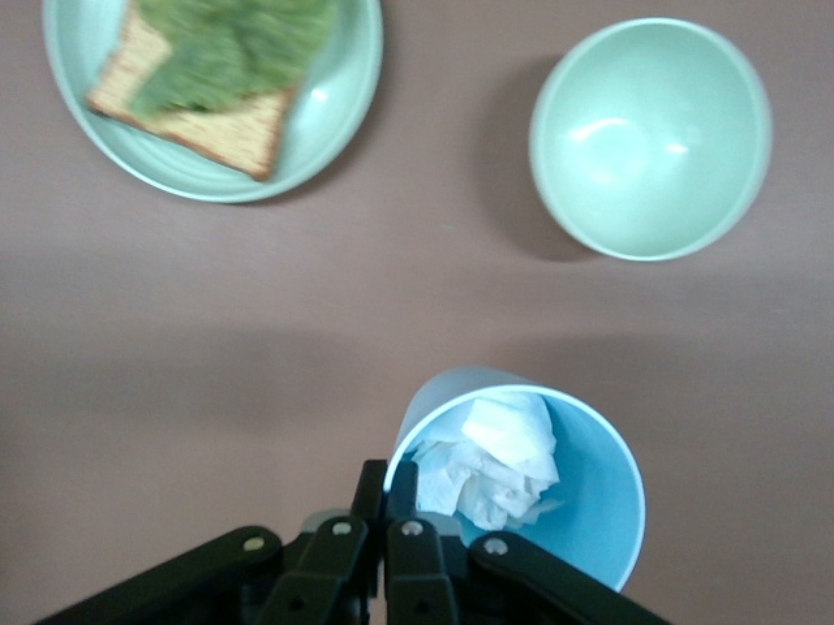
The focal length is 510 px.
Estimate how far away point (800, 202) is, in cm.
34.7
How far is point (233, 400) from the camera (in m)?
0.361
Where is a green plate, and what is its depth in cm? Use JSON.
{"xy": [334, 98], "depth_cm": 32.4}
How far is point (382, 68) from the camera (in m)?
0.331
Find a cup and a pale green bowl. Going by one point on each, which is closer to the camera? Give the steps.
Cup: at (594, 530), depth ≈ 16.4 cm
Pale green bowl: at (653, 130), depth ≈ 32.5 cm
Comparison: 16.4 < 32.5
Closer to the camera: cup
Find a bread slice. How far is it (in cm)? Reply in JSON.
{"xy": [241, 137], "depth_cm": 31.1}
